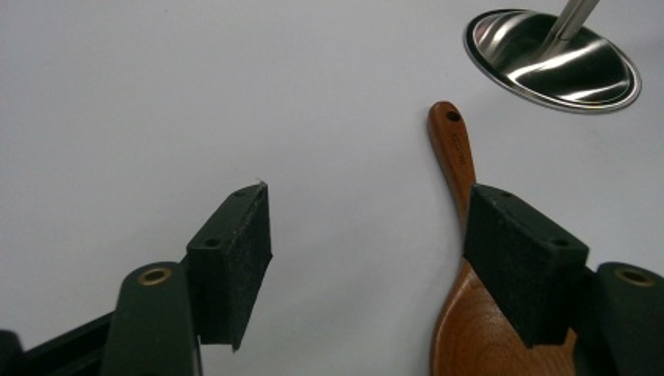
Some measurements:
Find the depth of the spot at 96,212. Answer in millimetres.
approx. 170 mm
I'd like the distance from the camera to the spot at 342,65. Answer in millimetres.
approx. 258 mm
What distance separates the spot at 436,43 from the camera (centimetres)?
approx. 28.7 cm
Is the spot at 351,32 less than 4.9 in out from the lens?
no
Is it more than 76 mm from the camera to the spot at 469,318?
yes
